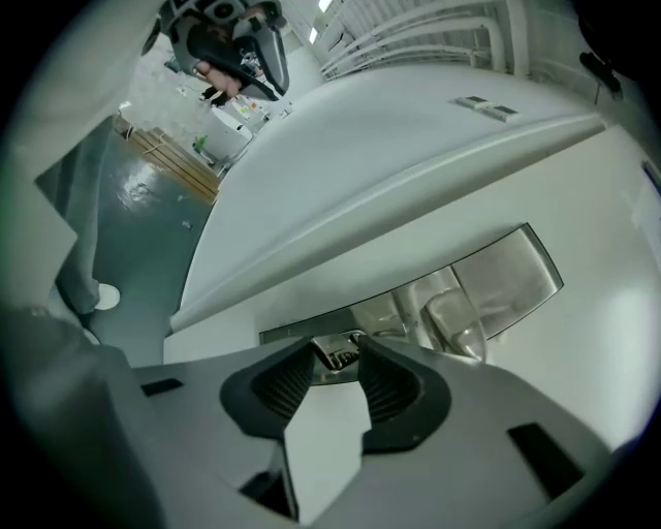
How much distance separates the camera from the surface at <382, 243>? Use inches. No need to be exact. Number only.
7
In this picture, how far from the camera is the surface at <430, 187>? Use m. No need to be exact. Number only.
0.18
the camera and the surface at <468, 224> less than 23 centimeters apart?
yes
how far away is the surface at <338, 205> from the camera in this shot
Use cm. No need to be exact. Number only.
26
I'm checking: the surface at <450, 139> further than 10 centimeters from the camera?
yes
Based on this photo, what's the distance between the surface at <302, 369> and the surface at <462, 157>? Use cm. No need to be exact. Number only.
33
